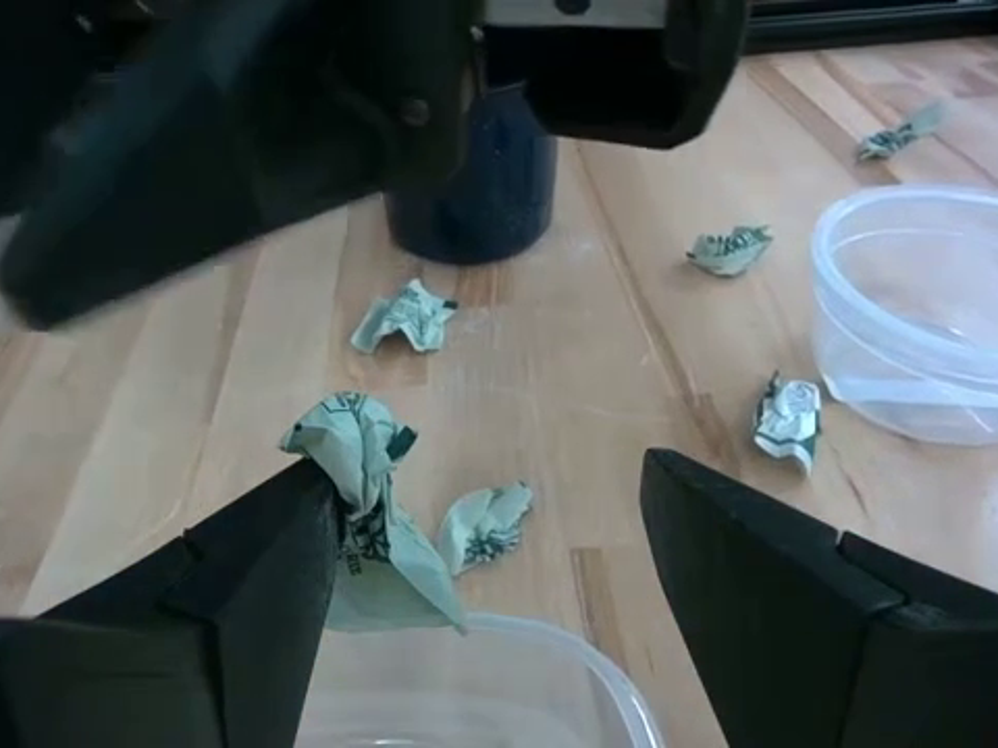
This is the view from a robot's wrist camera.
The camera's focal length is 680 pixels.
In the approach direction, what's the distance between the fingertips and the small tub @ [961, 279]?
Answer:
18.5 cm
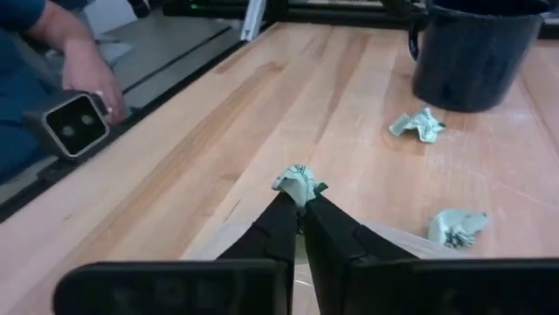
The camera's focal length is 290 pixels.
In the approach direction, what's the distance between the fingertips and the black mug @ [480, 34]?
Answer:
15.7 cm
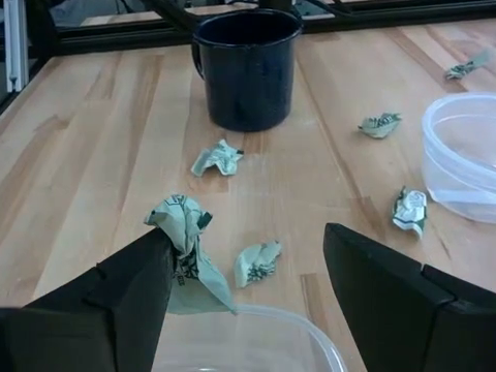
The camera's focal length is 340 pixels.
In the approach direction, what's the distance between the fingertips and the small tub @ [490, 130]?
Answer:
17.8 cm
